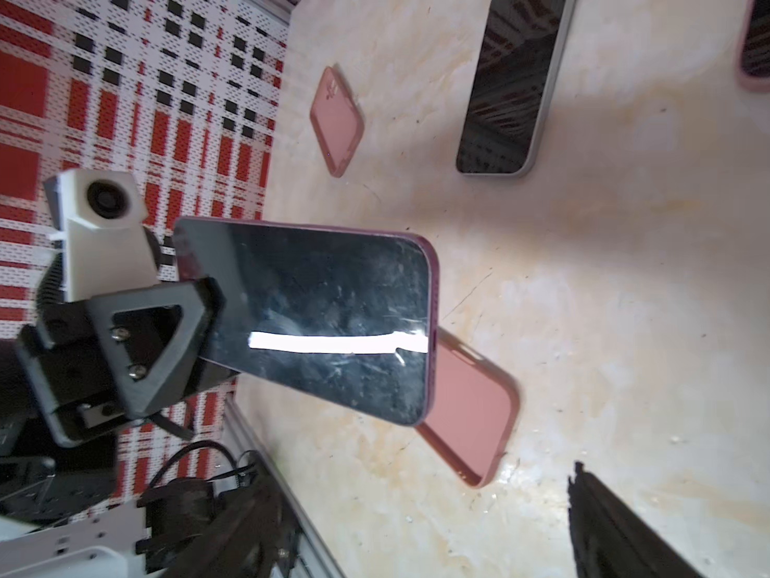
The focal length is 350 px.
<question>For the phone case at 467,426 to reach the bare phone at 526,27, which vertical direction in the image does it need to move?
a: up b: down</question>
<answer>a: up</answer>
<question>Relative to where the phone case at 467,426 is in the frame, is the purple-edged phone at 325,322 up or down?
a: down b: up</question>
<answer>b: up</answer>
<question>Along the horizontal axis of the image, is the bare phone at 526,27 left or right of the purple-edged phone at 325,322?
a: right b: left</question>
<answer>a: right</answer>
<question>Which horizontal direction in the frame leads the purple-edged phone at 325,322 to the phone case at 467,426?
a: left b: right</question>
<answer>b: right</answer>
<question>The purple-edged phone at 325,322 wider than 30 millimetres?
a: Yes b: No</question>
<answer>a: Yes</answer>
